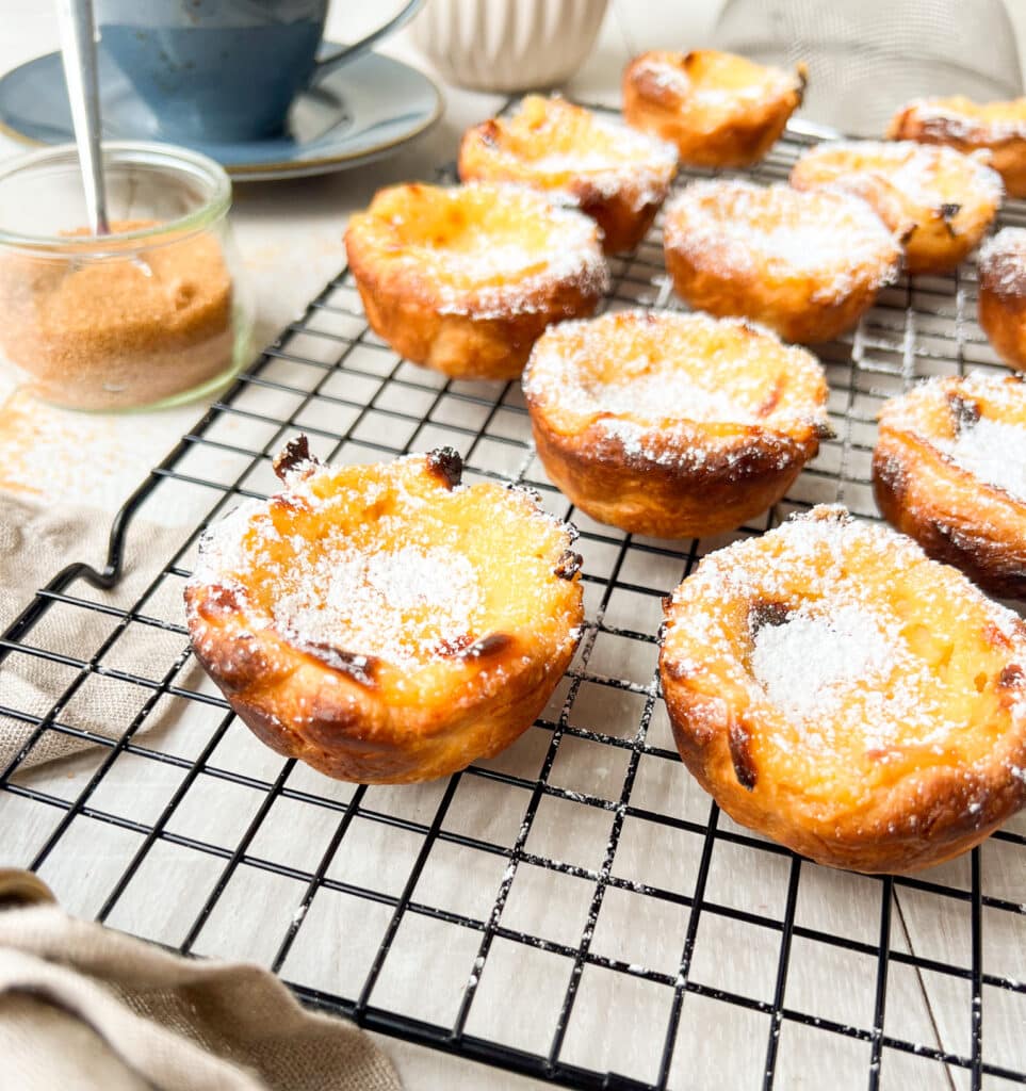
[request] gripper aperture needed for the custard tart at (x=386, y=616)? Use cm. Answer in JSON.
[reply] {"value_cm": 7.4}
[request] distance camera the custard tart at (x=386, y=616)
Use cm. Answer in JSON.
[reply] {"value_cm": 32.1}
